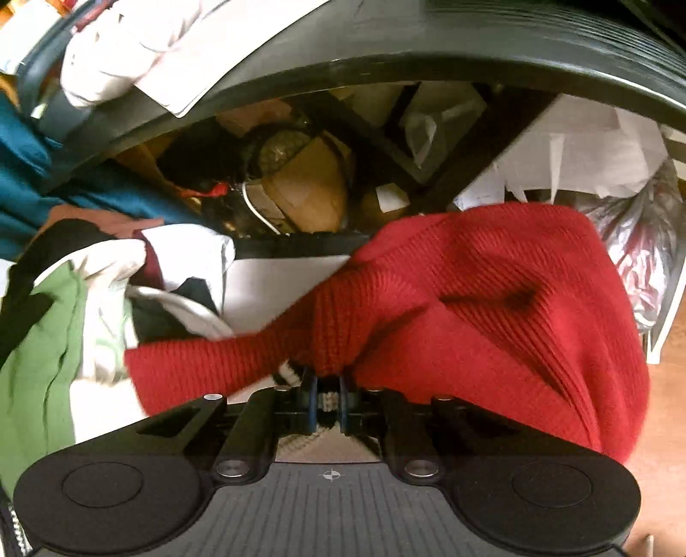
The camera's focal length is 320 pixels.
Let me know the depth of point (x=513, y=136). Use cm. Format: JSON
Answer: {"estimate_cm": 19.5}
What's the camera's distance to point (x=65, y=306) (cm)? Format: JSON
Answer: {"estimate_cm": 25.8}
Is point (x=67, y=216) or point (x=90, y=109) the nearer one? Format: JSON
Answer: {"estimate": "point (x=90, y=109)"}
In this picture, how far from the camera is point (x=60, y=349) (cm)? Format: JSON
Answer: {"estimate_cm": 22.2}
Which is nearer in depth, point (x=474, y=46) or point (x=463, y=163)? Format: JSON
Answer: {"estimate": "point (x=474, y=46)"}
